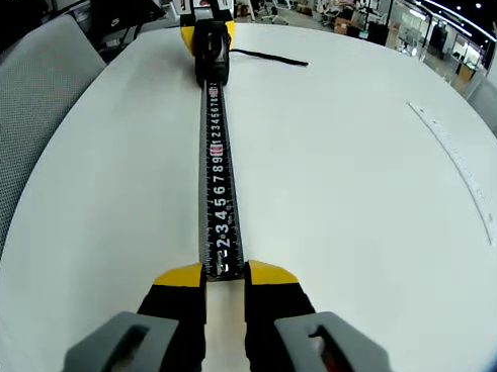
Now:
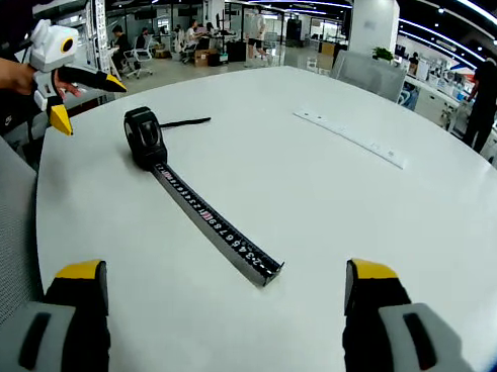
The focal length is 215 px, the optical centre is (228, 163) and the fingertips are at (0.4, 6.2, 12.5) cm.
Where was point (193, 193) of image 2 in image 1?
[224, 119]
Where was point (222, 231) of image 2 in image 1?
[216, 178]
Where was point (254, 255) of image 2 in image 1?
[227, 232]
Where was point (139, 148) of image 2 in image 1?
[200, 60]
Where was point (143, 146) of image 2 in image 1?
[203, 58]
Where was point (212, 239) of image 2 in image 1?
[200, 181]
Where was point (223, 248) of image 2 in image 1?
[202, 200]
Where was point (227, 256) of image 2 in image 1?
[199, 213]
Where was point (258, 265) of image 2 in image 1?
[219, 249]
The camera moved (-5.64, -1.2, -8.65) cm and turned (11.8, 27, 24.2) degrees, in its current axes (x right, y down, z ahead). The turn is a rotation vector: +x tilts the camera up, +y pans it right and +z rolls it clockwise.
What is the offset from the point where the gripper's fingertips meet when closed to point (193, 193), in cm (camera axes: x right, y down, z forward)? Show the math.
Match in image 1: (224, 119)
Lens distortion: small
With the camera's turn undone = (224, 119) rotated by (-11.8, -27, -24.2) degrees = (106, 190)
Disparity in x = 106 − 193 = -87 px
Pixels from centre = 106 − 228 = -122 px
Depth = (focal length × move right − pixels from centre × move ahead) ÷ disparity = (215 × (-5.64) − (-122) × (-8.65)) ÷ (-87) = (-1212.6 − 1055.3) ÷ (-87) = -2267.9 ÷ (-87) = 26.1 cm
Right of the camera ≈ -4.3 cm
Down from the camera ≈ 3.8 cm
From the fingertips = (right, down, depth) − fingertips = (-4.3, 3.8, 26.1) − (0.4, 6.2, 12.5) = (-4.7, -2.4, 13.6) cm
Between the fingers? no
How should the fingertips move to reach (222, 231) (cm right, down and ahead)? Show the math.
Match in image 1: (216, 178)
Lens distortion: small
With the camera's turn undone = (216, 178) rotated by (-11.8, -27, -24.2) degrees = (123, 257)
Disparity in x = 123 − 222 = -99 px
Pixels from centre = 123 − 228 = -105 px
Depth = (focal length × move right − pixels from centre × move ahead) ÷ disparity = (215 × (-5.64) − (-105) × (-8.65)) ÷ (-99) = (-1212.6 − 908.25) ÷ (-99) = -2120.85 ÷ (-99) = 21.4 cm
Right of the camera ≈ -0.7 cm
Down from the camera ≈ 7.1 cm
From the fingertips = (right, down, depth) − fingertips = (-0.7, 7.1, 21.4) − (0.4, 6.2, 12.5) = (-1.1, 0.9, 8.9) cm
Between the fingers? no
